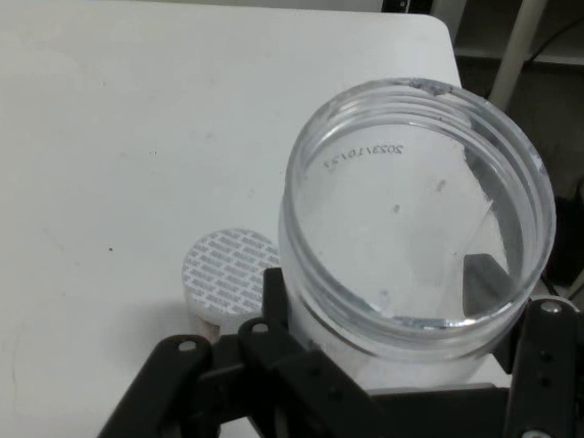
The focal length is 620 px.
The spot at pixel x=217, y=237 appears at a camera distance of 39.1 cm.
The distance of the spot at pixel x=217, y=237 from the spot at pixel x=287, y=79 is about 32.8 cm.
Of the spot at pixel x=191, y=44 and the spot at pixel x=366, y=175, the one nearer the lens is the spot at pixel x=366, y=175.
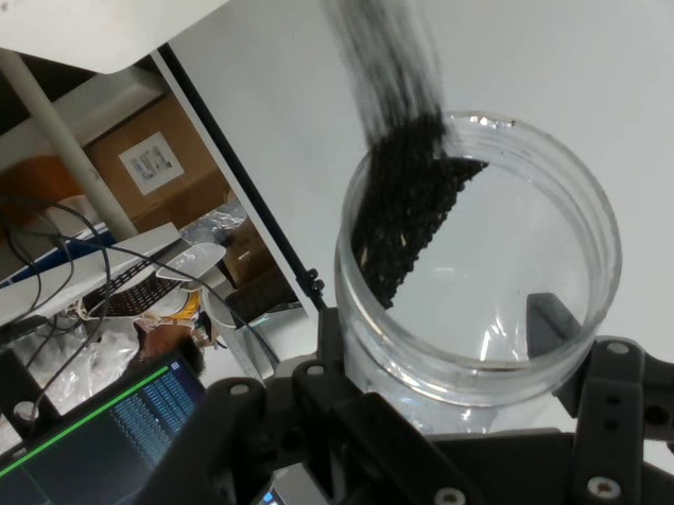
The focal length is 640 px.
The spot at pixel x=18, y=176 appears at a camera distance of 119.5 cm.
The distance of the spot at pixel x=18, y=176 from the spot at pixel x=50, y=125 is about 15.3 cm.
Of the spot at pixel x=122, y=16 and the spot at pixel x=50, y=125, the one nearer the lens is the spot at pixel x=122, y=16.
